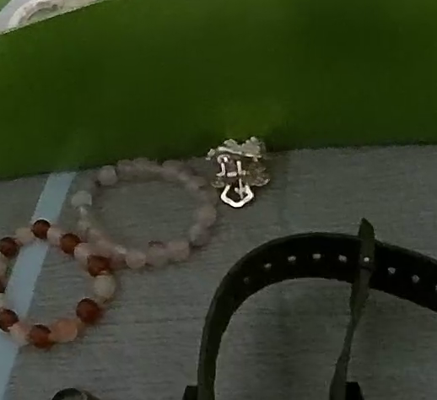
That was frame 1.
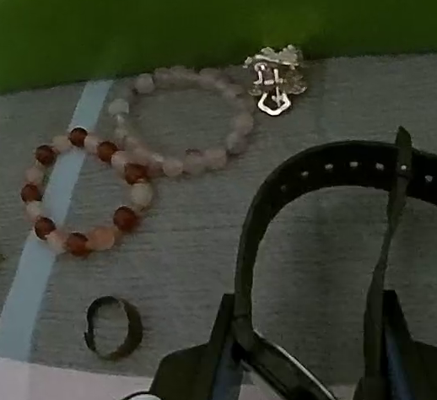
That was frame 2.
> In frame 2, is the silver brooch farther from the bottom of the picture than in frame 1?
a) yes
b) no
a
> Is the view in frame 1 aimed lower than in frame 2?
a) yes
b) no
b
